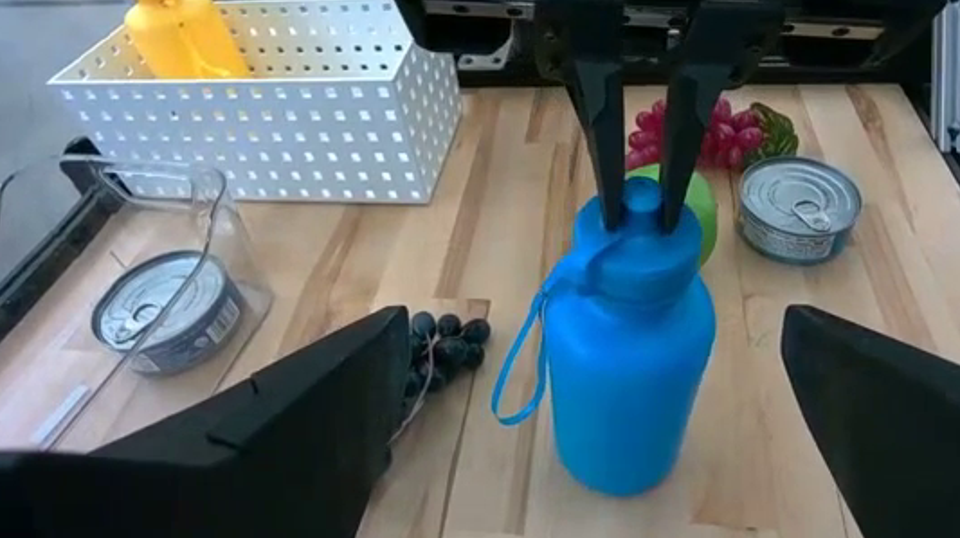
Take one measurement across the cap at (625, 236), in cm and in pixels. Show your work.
Actual span ≈ 4.5 cm
Edge pixels: (575, 227), (699, 251)
Span in the image = √((699 − 575)² + (251 − 227)²) = 126 px
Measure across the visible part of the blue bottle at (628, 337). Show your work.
Actual span ≈ 7.4 cm
Edge pixels: (539, 293), (701, 374)
Span in the image = √((701 − 539)² + (374 − 293)²) = 181 px
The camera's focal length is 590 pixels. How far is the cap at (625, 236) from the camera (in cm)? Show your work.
Depth = focal length × actual span ÷ span in the image = 590 × 4.5 ÷ 126 = 21.1 cm
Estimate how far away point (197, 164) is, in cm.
49.5
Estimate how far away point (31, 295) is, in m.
0.451
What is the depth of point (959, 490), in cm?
6.7
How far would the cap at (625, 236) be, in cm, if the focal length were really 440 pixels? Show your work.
Depth = focal length × actual span ÷ span in the image = 440 × 4.5 ÷ 126 = 15.7 cm
